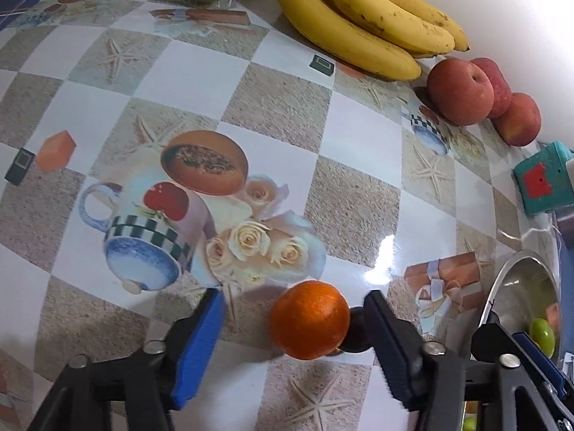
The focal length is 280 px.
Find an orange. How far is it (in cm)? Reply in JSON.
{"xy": [309, 318], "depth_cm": 11.5}
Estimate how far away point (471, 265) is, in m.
0.204
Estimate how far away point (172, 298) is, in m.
0.132
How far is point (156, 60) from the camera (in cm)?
16.3
